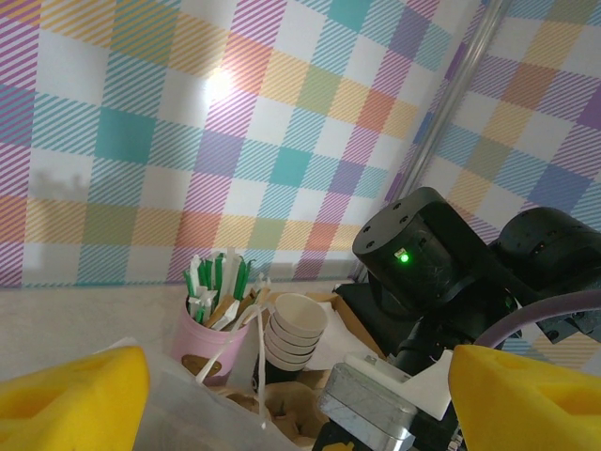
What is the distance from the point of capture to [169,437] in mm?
310

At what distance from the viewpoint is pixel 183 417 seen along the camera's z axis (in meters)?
0.302

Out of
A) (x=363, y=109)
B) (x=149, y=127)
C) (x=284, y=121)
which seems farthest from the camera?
(x=363, y=109)

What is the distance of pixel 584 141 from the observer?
729 millimetres

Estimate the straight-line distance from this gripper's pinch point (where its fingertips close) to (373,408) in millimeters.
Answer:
97

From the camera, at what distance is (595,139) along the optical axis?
0.715 metres

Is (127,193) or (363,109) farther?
(363,109)

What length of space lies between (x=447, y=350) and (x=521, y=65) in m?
0.859

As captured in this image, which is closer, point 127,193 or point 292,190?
point 127,193

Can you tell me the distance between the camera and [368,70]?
80.5 centimetres

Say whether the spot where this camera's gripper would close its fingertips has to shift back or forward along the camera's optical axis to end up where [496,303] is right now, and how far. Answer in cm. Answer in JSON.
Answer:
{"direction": "forward", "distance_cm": 15.0}

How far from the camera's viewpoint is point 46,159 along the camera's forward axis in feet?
1.931

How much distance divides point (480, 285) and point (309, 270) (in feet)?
2.672

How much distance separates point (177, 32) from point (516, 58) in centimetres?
74.3

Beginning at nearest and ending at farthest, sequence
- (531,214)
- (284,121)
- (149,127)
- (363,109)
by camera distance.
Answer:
(531,214) → (149,127) → (284,121) → (363,109)

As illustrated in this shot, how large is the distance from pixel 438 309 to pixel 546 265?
2.76 inches

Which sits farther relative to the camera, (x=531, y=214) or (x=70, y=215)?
(x=70, y=215)

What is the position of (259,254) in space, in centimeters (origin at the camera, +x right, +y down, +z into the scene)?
(-8.8, 6.8, 92.3)

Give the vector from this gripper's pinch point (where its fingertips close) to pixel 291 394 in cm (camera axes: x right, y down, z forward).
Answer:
(-0.6, 22.4, 47.7)

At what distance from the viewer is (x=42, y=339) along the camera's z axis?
57.1 centimetres

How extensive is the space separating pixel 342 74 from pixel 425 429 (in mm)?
741

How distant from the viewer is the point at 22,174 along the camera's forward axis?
1.907 ft

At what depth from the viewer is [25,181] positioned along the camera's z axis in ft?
1.935

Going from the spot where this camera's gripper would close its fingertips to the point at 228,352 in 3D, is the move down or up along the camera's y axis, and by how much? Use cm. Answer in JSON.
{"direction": "down", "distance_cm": 14.7}

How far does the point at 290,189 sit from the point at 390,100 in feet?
1.050

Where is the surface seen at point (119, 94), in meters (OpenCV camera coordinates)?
(-0.284, -0.214, 0.593)

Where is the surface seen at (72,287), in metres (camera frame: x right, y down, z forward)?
(-0.434, 0.118, 0.714)
